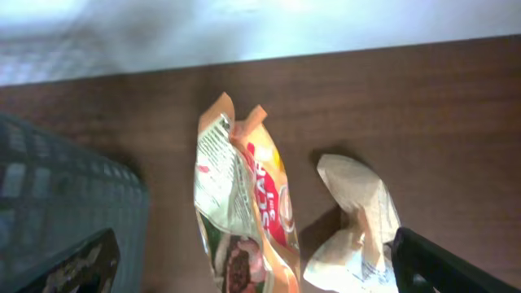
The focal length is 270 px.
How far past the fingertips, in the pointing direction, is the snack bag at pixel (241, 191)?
Approximately 133 mm
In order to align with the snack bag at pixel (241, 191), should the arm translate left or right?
Left
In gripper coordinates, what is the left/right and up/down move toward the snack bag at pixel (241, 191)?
Left 16 mm, down 69 mm
